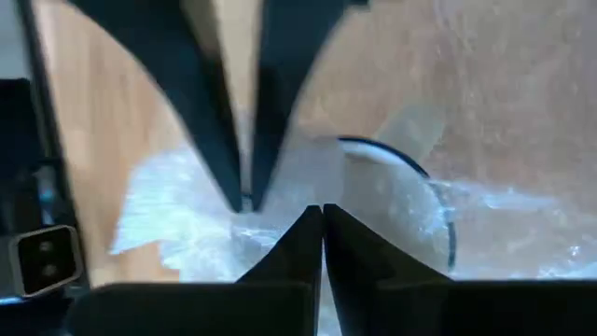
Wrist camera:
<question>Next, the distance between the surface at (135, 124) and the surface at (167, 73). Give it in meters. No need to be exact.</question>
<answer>Best guess: 0.19 meters.</answer>
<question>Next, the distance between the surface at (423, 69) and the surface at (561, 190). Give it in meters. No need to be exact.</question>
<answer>Best guess: 0.12 meters.</answer>
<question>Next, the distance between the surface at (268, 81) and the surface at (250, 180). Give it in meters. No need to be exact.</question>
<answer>Best guess: 0.03 meters.</answer>
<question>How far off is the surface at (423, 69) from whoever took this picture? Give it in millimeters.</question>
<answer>Around 202 millimeters.</answer>
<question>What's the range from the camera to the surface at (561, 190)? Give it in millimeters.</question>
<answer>I'd estimate 194 millimeters.</answer>
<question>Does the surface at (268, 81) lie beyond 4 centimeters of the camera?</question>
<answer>yep</answer>
